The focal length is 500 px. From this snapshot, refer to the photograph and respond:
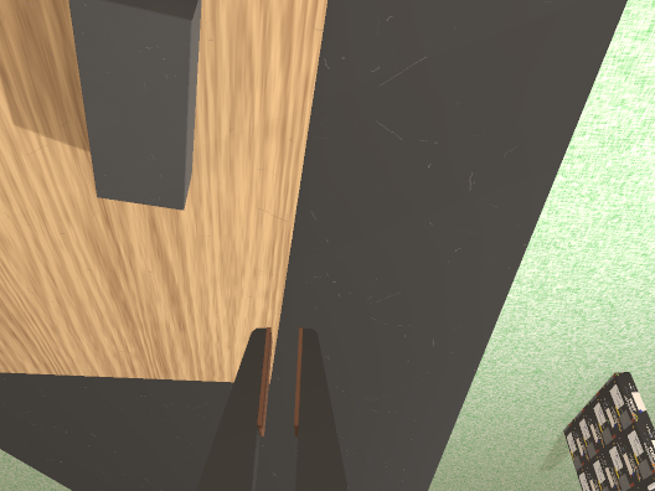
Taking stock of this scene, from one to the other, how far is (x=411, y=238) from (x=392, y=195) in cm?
3.9

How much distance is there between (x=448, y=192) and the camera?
0.267m

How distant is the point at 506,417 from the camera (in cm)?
251.6

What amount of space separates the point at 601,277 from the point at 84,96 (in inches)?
67.52

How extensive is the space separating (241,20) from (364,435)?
1.541 ft

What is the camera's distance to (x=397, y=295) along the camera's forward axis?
13.42 inches

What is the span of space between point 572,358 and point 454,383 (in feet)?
6.052

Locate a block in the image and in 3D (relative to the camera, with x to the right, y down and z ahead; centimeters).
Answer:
(138, 79), at (-6.8, -5.9, 18.3)

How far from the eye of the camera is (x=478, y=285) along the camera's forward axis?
33.4cm

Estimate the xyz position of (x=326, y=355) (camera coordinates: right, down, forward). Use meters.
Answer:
(0.000, 0.089, 0.404)

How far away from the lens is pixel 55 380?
0.428m

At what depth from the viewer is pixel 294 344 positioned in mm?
389

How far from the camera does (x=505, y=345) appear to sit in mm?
1933

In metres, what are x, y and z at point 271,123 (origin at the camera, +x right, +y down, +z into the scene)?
(-0.025, -0.055, 0.230)

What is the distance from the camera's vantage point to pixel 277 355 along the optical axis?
402 millimetres
